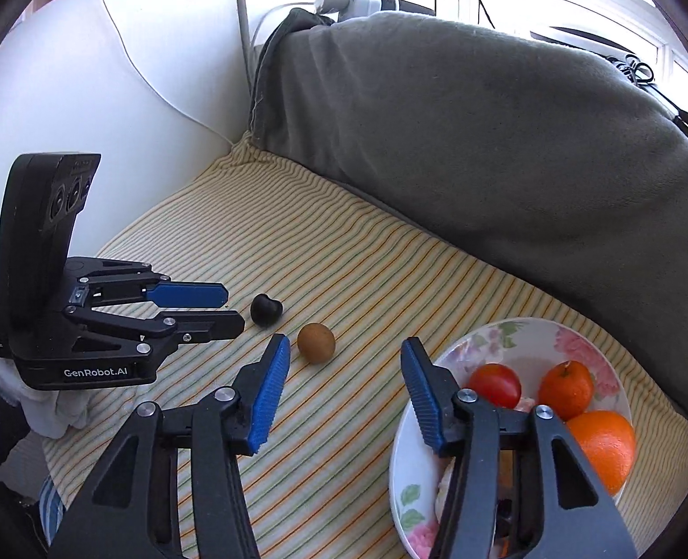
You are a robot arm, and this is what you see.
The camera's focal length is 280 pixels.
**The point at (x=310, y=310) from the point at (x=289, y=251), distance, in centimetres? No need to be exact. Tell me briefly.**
The distance separating the point at (x=310, y=310) and the point at (x=289, y=251) is roughly 7 cm.

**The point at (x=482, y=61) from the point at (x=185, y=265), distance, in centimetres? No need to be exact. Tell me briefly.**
The distance separating the point at (x=482, y=61) and the point at (x=185, y=265) is roughly 31 cm.

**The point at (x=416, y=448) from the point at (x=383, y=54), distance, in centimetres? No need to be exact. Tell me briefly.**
The distance separating the point at (x=416, y=448) and the point at (x=383, y=54) is roughly 27 cm.

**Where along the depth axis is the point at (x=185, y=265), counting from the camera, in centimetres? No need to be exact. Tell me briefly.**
The z-distance from the camera to the point at (x=185, y=265) is 25 cm.

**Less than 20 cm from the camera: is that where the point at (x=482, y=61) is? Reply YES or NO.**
YES.

